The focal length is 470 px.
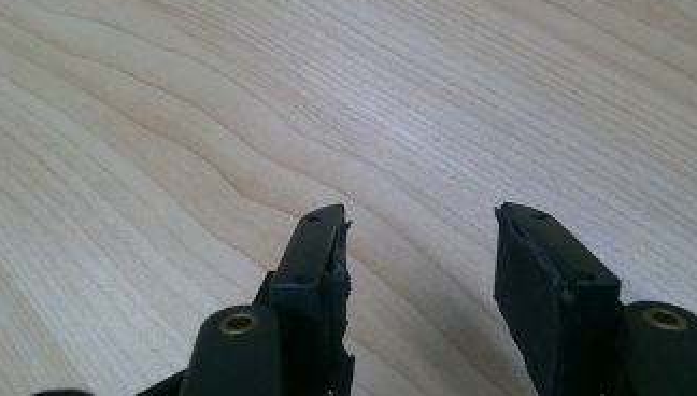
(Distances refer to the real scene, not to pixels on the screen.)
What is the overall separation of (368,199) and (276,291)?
0.076m

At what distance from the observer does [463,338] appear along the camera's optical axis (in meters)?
0.123

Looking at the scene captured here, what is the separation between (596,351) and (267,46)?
0.150m

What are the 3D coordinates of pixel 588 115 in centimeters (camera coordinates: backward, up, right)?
(-14.1, 2.6, 7.5)

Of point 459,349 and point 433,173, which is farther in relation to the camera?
point 433,173

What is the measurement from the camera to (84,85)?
0.184 metres

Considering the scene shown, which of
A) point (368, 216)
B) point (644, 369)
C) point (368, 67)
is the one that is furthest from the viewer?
point (368, 67)

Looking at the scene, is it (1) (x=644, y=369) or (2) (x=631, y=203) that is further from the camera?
(2) (x=631, y=203)

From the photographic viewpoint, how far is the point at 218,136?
0.163 m

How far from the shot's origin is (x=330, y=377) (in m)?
0.075

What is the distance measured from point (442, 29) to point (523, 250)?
4.27 inches

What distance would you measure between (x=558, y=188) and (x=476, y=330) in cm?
4.9

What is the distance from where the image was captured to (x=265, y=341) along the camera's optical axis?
6.5 centimetres

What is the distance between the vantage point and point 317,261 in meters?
0.078

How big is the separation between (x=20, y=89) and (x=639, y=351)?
0.721ft

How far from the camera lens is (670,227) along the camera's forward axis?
0.124 meters

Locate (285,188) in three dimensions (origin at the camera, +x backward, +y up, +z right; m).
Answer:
(-0.151, 0.003, -0.020)

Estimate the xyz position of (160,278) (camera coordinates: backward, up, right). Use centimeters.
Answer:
(-14.6, -2.5, -5.7)

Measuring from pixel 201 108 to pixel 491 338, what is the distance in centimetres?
12.3

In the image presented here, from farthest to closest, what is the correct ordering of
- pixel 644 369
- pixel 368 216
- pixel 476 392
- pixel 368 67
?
pixel 368 67
pixel 368 216
pixel 476 392
pixel 644 369

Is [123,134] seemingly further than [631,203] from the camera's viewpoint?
Yes

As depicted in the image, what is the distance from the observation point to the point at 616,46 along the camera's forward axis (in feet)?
0.489

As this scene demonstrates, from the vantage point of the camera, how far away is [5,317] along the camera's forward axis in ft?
0.496
